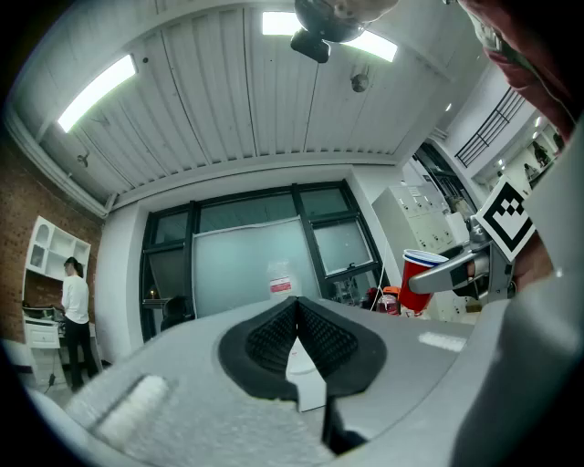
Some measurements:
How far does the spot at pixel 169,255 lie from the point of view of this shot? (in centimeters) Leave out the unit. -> 157.5
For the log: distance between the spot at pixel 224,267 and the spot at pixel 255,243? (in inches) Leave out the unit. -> 20.3
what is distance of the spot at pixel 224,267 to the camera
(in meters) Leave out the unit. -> 1.619
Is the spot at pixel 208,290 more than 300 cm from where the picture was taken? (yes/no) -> no
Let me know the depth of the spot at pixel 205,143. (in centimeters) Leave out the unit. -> 139.8
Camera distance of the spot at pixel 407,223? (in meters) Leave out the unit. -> 1.251
